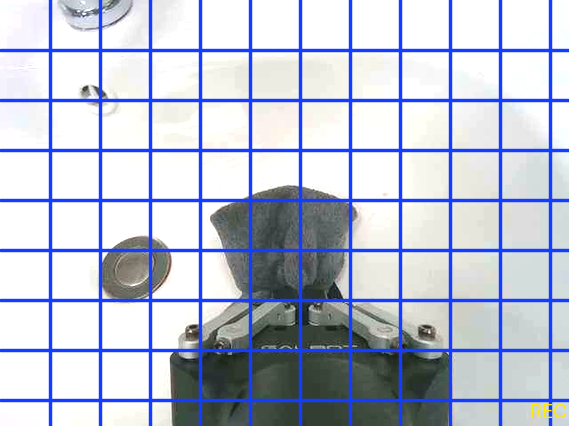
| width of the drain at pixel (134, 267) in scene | 2 inches |
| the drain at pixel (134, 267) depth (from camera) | 11 inches |
